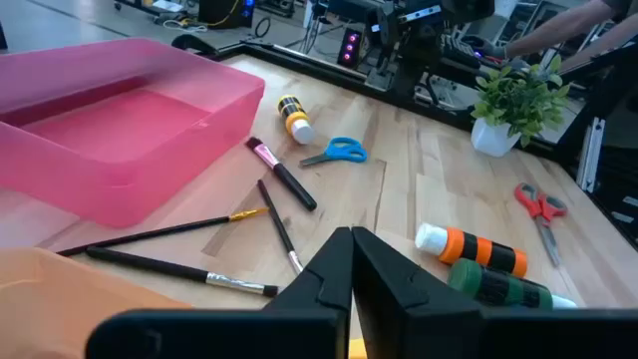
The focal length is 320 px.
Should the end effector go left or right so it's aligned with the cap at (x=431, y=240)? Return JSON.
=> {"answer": "right"}
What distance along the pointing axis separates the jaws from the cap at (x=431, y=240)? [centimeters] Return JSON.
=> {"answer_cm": 17.1}
